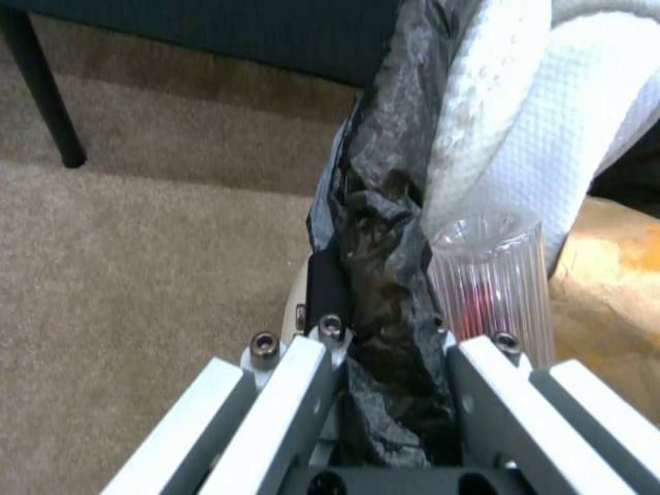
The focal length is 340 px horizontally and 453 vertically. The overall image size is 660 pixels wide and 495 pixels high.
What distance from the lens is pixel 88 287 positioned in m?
0.384

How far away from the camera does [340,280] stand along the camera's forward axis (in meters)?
0.111

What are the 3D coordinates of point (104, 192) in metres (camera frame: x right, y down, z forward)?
(-0.291, -0.053, 0.429)

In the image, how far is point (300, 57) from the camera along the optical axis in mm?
340

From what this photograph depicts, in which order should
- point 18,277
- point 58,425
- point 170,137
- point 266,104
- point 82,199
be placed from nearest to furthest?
1. point 58,425
2. point 18,277
3. point 82,199
4. point 170,137
5. point 266,104

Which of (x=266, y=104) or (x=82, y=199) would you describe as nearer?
(x=82, y=199)

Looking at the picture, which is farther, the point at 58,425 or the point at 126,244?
the point at 126,244

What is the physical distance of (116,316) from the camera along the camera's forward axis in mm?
381

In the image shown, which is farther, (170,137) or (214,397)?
(170,137)

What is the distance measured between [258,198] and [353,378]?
0.422 metres

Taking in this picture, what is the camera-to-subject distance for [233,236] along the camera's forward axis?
46.0 cm

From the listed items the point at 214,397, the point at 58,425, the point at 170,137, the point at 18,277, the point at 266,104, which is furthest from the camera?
the point at 266,104

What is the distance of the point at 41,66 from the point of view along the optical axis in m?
0.339

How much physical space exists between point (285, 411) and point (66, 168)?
0.496m

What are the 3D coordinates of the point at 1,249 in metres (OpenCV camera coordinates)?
(-0.368, 0.003, 0.371)

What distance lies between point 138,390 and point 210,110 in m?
0.323

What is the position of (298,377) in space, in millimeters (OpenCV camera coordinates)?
(-7, 23, 78)

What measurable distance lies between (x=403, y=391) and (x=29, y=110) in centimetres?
56.9

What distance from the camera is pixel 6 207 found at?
389mm

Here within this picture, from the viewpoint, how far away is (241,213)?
0.477 metres

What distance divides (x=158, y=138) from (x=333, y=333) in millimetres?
476

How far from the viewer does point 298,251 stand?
0.482 m

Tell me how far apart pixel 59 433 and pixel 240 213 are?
0.883 ft
